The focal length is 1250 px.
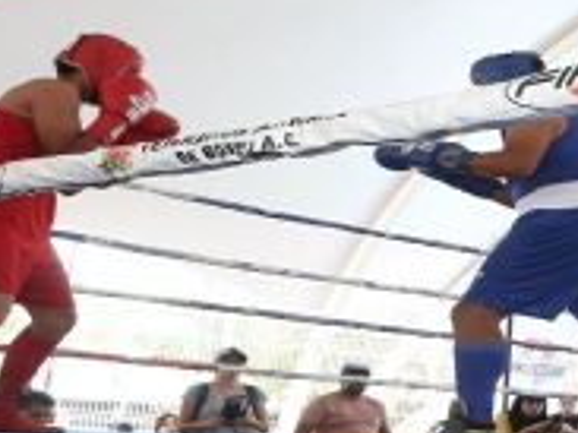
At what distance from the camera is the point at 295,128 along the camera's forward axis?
154 cm

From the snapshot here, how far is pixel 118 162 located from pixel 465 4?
6190 millimetres

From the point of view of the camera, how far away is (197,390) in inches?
219

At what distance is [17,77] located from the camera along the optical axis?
25.7 ft

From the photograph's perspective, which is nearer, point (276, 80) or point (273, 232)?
point (276, 80)

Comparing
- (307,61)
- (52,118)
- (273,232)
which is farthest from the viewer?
(273,232)

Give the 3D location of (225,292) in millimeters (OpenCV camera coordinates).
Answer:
(-688, 838, 14293)

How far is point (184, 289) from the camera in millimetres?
15691

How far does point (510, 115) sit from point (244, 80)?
6.94m

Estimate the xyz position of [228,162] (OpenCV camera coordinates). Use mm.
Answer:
(-75, -69, 1603)

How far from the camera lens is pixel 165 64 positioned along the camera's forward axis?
788cm

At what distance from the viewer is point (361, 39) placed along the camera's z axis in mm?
7862

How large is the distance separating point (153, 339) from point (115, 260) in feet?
13.0

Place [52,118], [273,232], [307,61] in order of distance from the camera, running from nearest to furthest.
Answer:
[52,118] < [307,61] < [273,232]

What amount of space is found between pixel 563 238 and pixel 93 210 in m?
6.57

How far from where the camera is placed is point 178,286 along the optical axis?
15.3 m

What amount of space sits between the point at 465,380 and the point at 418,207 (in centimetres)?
675

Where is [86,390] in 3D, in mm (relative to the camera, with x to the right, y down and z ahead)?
(-2579, 2223, 16790)

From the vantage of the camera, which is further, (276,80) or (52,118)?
(276,80)

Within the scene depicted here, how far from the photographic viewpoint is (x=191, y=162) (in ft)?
5.30

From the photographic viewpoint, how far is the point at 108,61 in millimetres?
2882

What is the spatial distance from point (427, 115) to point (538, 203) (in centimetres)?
179
